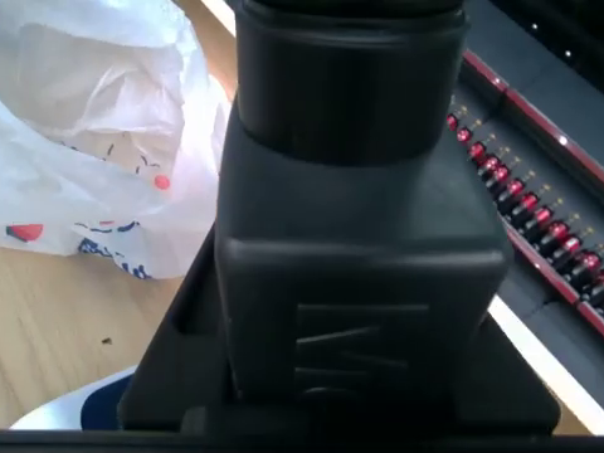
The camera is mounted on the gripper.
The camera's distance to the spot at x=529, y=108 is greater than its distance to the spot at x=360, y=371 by 196.3 centimetres.
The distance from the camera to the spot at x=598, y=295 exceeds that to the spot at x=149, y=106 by 149.9 centimetres.
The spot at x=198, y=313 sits 8.0 centimetres from the camera.
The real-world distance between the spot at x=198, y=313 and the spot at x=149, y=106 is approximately 32.7 centimetres.
